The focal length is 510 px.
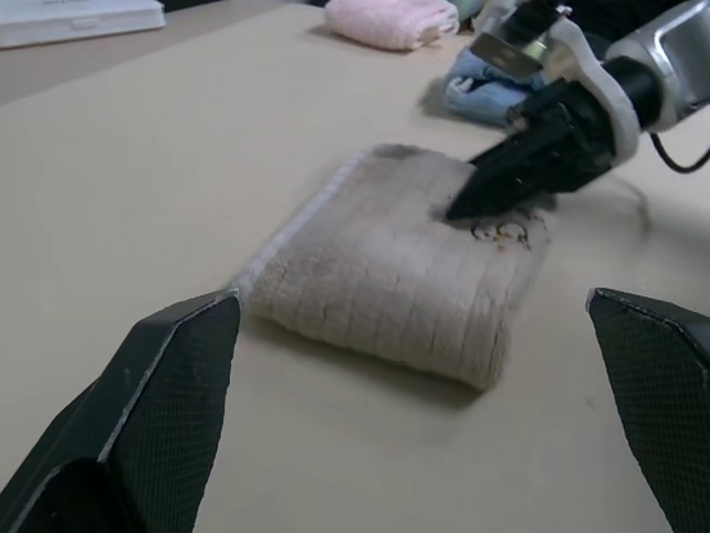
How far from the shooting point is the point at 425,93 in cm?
51.1

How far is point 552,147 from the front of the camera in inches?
10.63

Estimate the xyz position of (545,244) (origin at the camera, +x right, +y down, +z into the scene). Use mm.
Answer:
(100, -12, 265)

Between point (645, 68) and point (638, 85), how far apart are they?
11mm

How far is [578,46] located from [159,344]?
0.291 metres

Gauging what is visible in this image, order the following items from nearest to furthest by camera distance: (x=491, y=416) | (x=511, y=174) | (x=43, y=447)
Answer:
1. (x=43, y=447)
2. (x=491, y=416)
3. (x=511, y=174)

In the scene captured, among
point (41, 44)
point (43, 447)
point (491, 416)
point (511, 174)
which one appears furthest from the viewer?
point (41, 44)

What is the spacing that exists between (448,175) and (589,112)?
0.084m

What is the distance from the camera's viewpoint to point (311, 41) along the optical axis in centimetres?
62.3

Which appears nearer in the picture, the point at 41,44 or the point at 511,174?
the point at 511,174

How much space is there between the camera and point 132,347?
0.072m

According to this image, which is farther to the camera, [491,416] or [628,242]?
[628,242]

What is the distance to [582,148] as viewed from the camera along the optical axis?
0.890 feet

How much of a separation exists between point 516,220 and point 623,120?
7.9 cm

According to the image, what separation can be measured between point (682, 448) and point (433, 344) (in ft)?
0.451

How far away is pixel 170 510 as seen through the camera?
0.227 ft

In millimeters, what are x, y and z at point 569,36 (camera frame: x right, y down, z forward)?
(122, -131, 282)

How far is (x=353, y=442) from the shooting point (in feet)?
0.618

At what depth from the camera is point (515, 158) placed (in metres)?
0.271

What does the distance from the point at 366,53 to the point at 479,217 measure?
40.3 centimetres

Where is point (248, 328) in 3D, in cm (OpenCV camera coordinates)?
(-4.7, 2.7, 22.6)

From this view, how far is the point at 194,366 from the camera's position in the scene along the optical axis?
7.8 cm

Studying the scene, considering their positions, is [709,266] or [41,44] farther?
[41,44]
